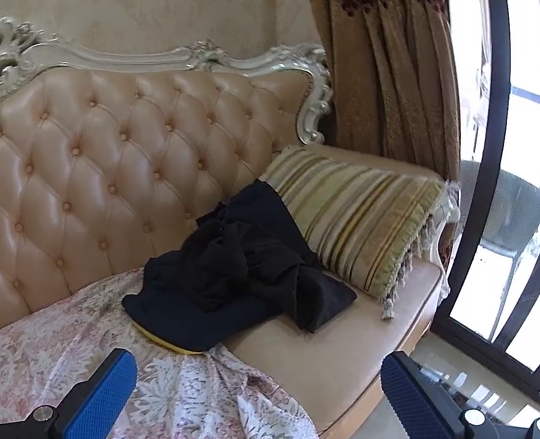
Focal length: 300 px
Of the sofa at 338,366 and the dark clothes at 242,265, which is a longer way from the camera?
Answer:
The dark clothes
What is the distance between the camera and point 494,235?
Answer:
~86.6cm
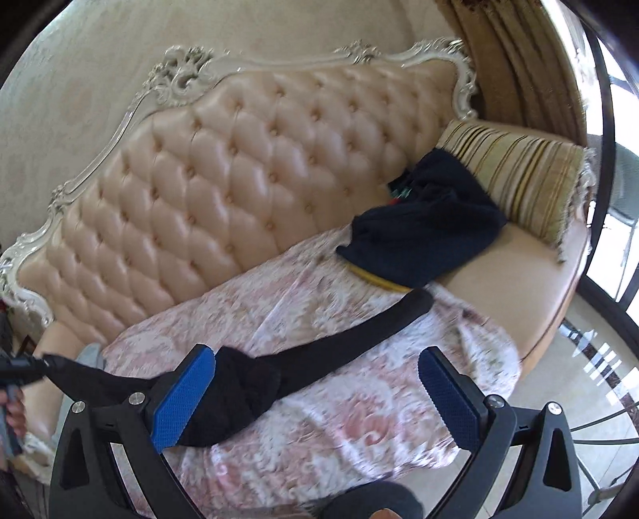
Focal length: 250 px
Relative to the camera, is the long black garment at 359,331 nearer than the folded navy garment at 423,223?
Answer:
Yes
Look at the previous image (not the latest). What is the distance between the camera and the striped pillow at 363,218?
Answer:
~60.4cm
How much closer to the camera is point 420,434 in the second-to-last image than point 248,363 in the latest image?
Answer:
32.1cm
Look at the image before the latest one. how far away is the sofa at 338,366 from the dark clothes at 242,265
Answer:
~24.0cm
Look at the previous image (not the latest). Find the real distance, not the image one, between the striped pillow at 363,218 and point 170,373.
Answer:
~47.6cm
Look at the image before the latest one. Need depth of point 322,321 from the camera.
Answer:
~46.2cm
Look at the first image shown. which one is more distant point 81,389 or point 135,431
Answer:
Point 135,431
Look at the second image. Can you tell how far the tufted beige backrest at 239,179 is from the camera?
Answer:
~64.3cm
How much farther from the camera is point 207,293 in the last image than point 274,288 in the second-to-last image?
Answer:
20.6cm
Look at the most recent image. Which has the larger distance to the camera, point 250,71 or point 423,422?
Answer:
Point 250,71
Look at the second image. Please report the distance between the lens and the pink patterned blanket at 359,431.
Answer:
~26.4cm
